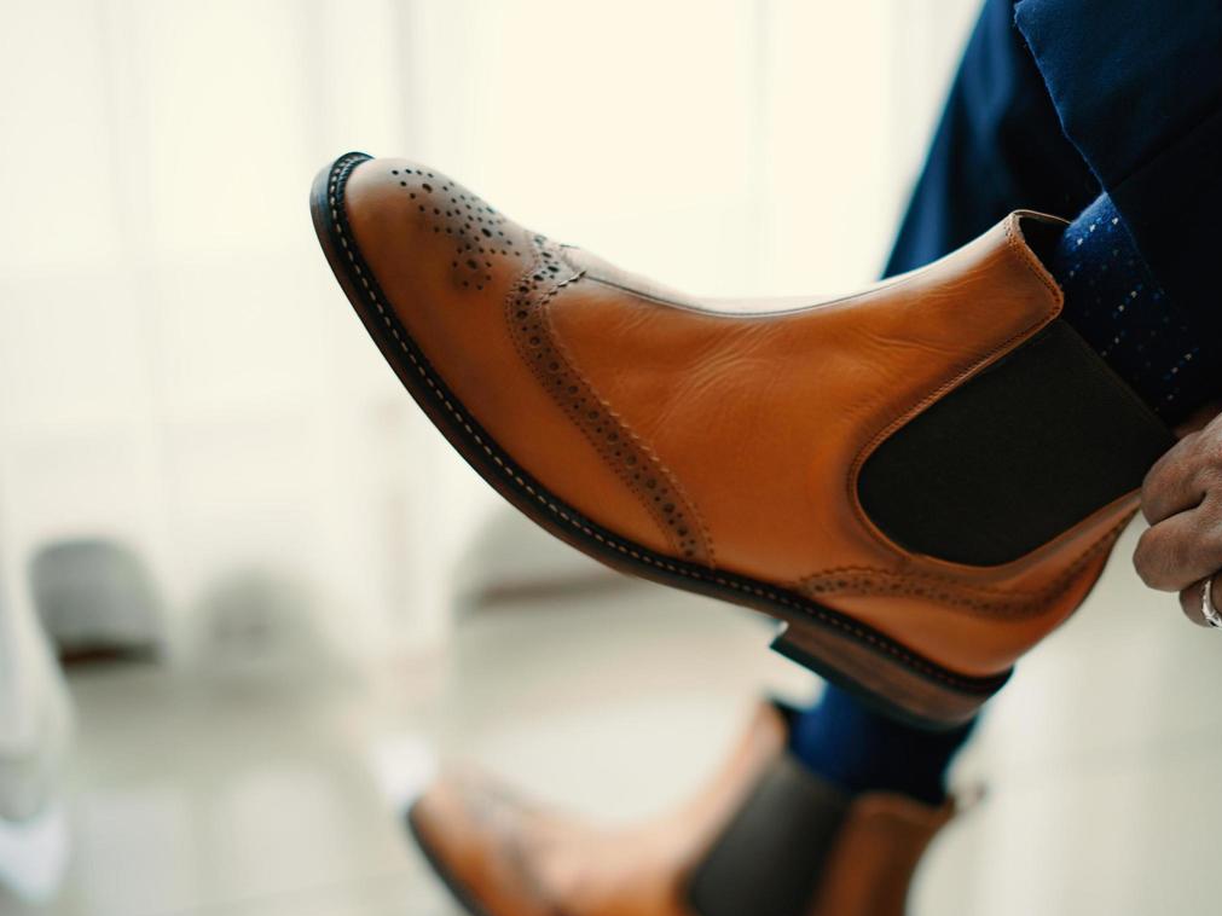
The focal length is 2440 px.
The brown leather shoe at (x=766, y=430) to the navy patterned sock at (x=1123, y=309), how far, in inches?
4.9 inches
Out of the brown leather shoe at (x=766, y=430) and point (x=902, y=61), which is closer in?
The brown leather shoe at (x=766, y=430)
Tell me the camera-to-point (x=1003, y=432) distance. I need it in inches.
31.8 inches
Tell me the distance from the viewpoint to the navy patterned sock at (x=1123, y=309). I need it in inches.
31.1 inches
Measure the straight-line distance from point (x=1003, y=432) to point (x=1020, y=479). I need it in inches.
0.7 inches
